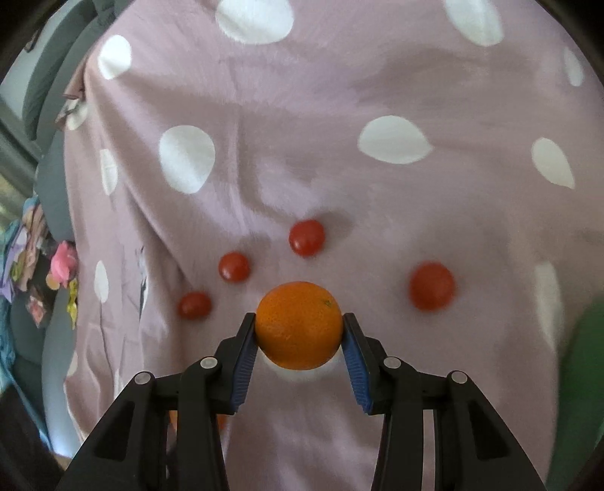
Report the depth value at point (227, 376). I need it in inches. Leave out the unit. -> 2.8
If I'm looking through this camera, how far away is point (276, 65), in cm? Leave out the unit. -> 15.0
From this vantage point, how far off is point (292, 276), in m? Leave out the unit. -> 0.186
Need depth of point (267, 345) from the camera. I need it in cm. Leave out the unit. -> 9.9
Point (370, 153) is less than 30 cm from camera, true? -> Yes.
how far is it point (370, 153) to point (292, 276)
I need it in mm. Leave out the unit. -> 120
